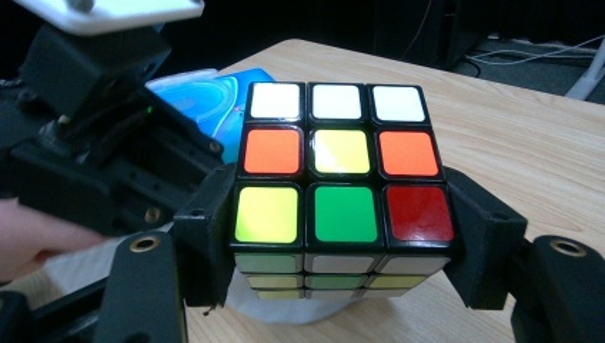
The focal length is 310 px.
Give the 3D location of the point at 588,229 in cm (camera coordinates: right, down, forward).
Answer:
(20.3, 4.1, 21.9)

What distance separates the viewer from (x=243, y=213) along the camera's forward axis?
0.239ft

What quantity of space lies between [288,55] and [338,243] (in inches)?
21.10

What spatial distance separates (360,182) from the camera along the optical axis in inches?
2.86

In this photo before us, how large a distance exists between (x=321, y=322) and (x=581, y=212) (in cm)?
20.9

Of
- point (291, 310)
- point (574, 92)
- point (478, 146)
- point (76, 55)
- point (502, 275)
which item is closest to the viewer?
point (502, 275)

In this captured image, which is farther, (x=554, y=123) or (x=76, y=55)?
(x=554, y=123)

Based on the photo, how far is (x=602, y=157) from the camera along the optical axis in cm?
26.7

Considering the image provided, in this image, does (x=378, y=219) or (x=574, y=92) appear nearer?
(x=378, y=219)

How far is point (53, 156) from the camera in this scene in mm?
109

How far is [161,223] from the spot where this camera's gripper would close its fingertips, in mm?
65

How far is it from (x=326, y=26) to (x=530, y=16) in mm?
1309

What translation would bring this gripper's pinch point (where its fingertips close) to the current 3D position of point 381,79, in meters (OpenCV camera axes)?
(0.102, -0.134, 0.319)

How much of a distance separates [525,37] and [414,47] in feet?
2.971

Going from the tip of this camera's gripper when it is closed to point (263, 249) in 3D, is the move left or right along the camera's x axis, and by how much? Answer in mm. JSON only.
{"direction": "left", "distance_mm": 17}

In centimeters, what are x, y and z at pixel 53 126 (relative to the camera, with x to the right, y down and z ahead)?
(-9.0, -1.6, 11.2)

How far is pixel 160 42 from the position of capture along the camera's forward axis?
0.397 feet

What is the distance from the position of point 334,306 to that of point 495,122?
261mm

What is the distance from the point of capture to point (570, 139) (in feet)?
0.949

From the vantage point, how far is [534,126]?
12.22 inches

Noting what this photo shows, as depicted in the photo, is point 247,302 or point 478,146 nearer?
point 247,302

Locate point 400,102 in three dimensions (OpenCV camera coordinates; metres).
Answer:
(0.026, -0.018, 0.082)

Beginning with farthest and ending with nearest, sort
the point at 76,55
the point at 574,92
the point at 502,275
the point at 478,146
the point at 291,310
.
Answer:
the point at 574,92 > the point at 478,146 > the point at 291,310 > the point at 76,55 > the point at 502,275

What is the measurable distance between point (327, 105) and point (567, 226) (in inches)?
9.43

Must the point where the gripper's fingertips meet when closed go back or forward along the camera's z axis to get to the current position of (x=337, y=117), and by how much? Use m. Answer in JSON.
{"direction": "back", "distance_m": 0.033}

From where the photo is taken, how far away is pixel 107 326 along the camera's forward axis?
4.6 cm

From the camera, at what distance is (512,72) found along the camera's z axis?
60.35 inches
